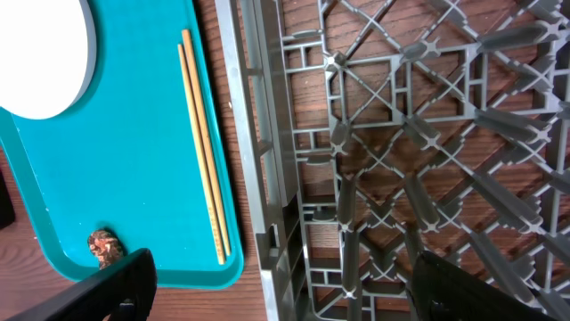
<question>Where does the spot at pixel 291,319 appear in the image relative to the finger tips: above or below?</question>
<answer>below</answer>
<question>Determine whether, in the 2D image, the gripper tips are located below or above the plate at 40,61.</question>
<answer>below</answer>
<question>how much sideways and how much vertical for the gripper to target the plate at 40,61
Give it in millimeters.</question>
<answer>left 272 mm / up 37 mm</answer>
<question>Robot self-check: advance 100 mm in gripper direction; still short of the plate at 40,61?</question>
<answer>yes</answer>
